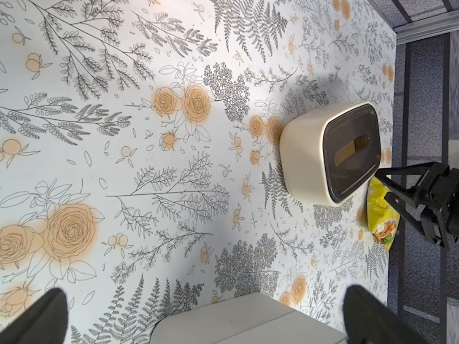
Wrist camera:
Measure the sideways offset of the floral table cover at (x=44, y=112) from the jaws. (Unit: inches) Format: JSON Positive means right. Answer: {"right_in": -4.9}
fingertips to the floral table cover, forward component along the approach axis only? (Unit: inches) Format: JSON Answer: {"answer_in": 5.7}
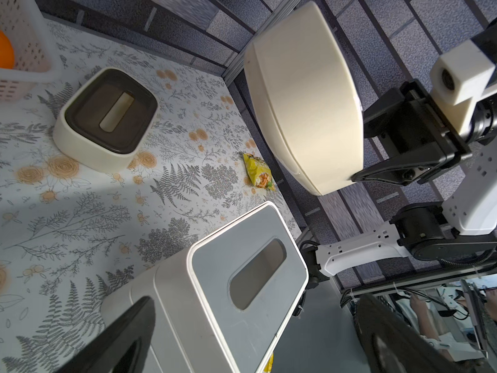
Measure the sideways offset of the floral cloth at (x=59, y=229) from the jaws. (Unit: inches) Format: JSON Positive means right. Answer: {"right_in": -11.4}
fingertips to the floral cloth at (x=59, y=229), forward component along the approach axis only? (Unit: inches) Format: JSON Answer: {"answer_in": 7.4}
